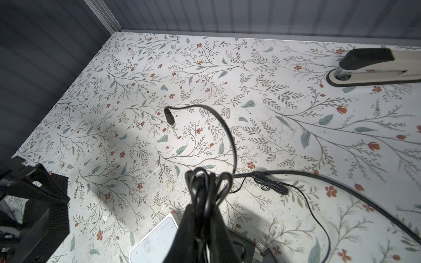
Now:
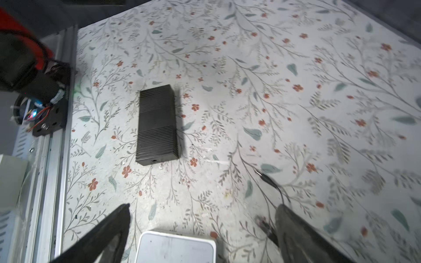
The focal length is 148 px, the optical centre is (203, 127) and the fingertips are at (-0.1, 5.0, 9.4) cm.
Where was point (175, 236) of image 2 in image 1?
[148, 234]
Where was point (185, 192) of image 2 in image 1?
[145, 207]
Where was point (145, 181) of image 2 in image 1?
[116, 227]
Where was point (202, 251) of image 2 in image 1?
[167, 224]
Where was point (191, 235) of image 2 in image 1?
[159, 224]
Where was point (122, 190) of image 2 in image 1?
[104, 248]
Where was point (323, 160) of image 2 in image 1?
[201, 122]
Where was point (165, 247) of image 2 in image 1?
[146, 246]
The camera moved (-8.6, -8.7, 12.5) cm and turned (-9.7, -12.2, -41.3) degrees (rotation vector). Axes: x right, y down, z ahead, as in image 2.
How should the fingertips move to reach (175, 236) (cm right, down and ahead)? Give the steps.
In image 1: (148, 234)
Lens distortion: small
Corrected for the turn = (148, 234) rotated by (9.7, 12.2, 41.3) degrees = (143, 153)
Shift in y = 153 - 236 = -83 px
Pixels from centre = 153 - 127 = 26 px
Depth = (focal length * move down - pixels from centre * move ahead) / shift = (148 * (-8.7) - 26 * 12.5) / (-83) = (-1287.6 - 325) / (-83) = -1612.6 / (-83) = 19.4 cm
Right of the camera ≈ -3.6 cm
Down from the camera ≈ 13.4 cm
From the fingertips = (right, down, depth) - fingertips = (-3.6, 13.4, 19.4) - (-0.1, 5.0, 9.4) = (-3.5, 8.4, 10.0) cm
Between the fingers? no
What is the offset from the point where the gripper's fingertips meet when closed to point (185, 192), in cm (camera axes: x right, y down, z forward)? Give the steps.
In image 1: (145, 207)
Lens distortion: small
Corrected for the turn = (145, 207) rotated by (9.7, 12.2, 41.3) degrees = (154, 134)
Shift in y = 134 - 192 = -58 px
Pixels from centre = 134 - 127 = 7 px
Depth = (focal length * move down - pixels from centre * move ahead) / shift = (148 * (-8.7) - 7 * 12.5) / (-58) = (-1287.6 - 87.5) / (-58) = -1375.1 / (-58) = 23.7 cm
Right of the camera ≈ -2.8 cm
Down from the camera ≈ 9.7 cm
From the fingertips = (right, down, depth) - fingertips = (-2.8, 9.7, 23.7) - (-0.1, 5.0, 9.4) = (-2.7, 4.7, 14.3) cm
Between the fingers? no
